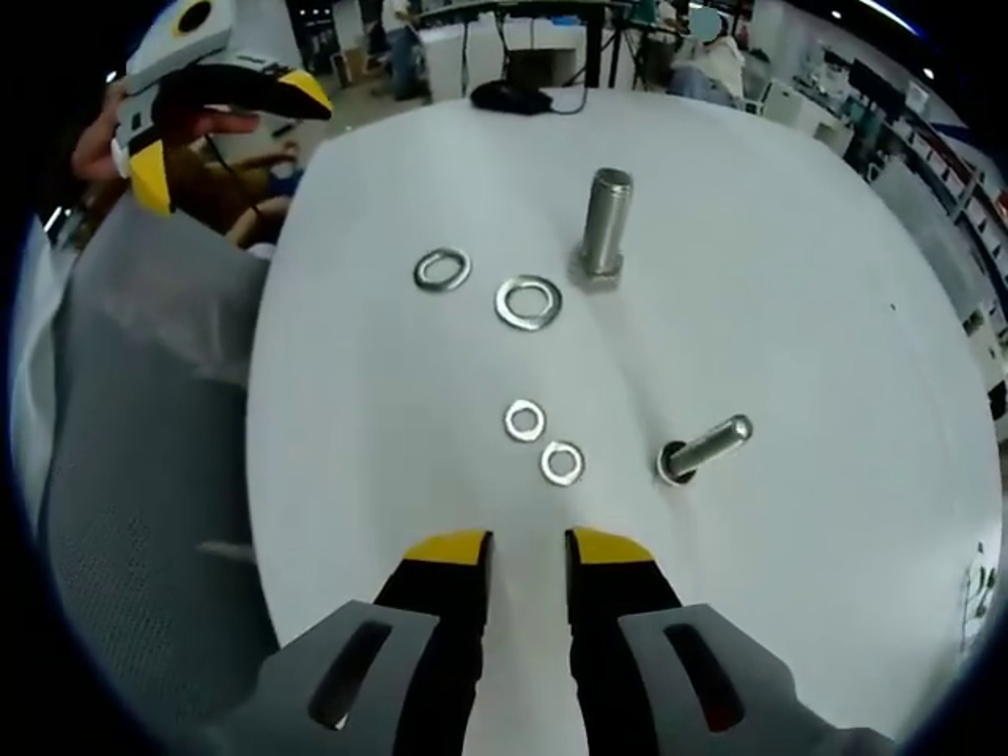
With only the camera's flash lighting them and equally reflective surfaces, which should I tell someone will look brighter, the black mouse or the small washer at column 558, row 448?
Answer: the small washer
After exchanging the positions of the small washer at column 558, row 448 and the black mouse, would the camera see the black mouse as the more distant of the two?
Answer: no
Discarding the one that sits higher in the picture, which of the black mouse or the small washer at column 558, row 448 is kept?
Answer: the small washer
